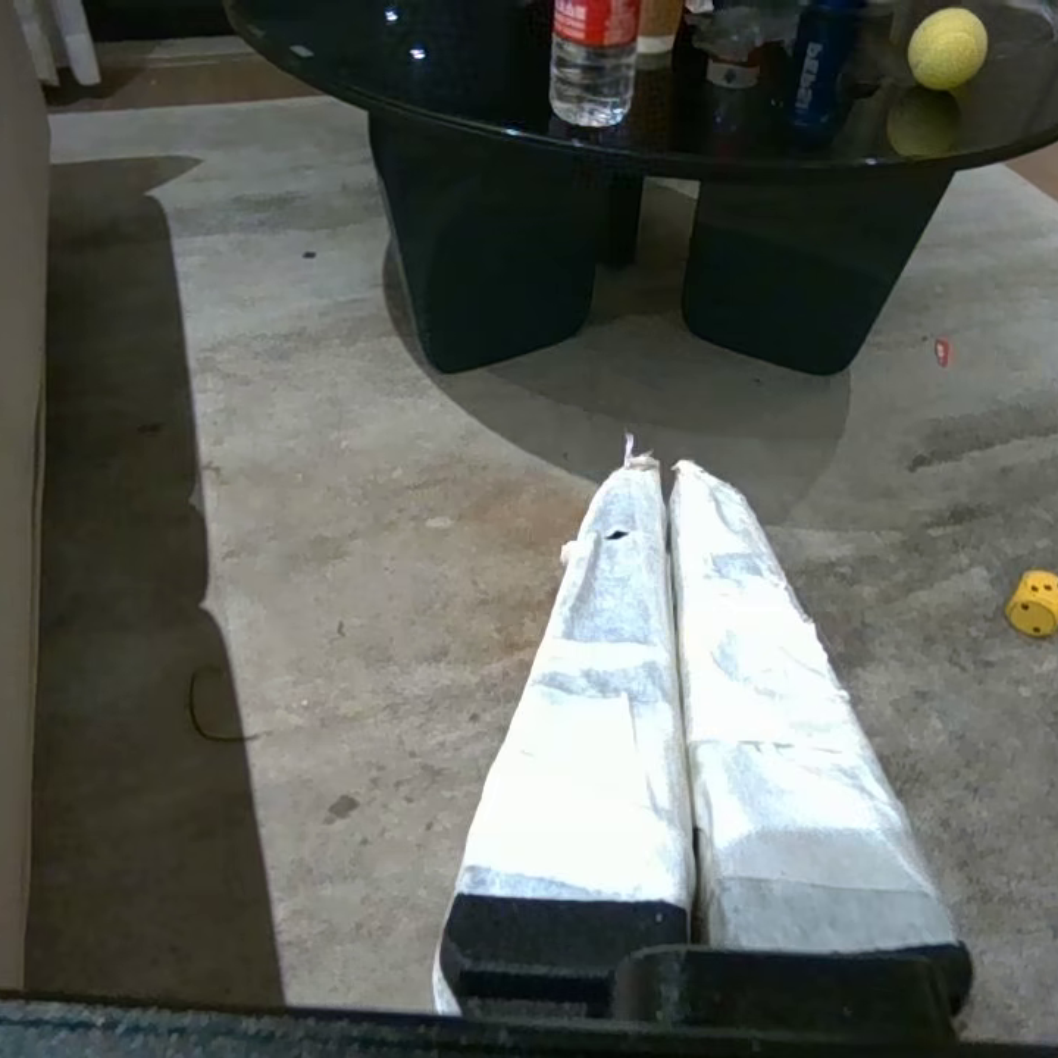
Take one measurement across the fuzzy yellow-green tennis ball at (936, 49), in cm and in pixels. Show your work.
True size ≈ 6.5 cm
Endpoints: (908, 49), (986, 49)
Size in pixels = 986 - 908 = 78 px
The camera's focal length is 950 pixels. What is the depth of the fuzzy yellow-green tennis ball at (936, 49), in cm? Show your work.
Distance = focal length * true size / size in pixels = 950 * 6.5 / 78 = 79.2 cm
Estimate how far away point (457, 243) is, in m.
1.060
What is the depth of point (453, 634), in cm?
92.1
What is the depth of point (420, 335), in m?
1.158
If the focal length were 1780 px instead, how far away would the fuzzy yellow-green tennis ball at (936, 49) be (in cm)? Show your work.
Distance = focal length * true size / size in pixels = 1780 * 6.5 / 78 = 148.3 cm
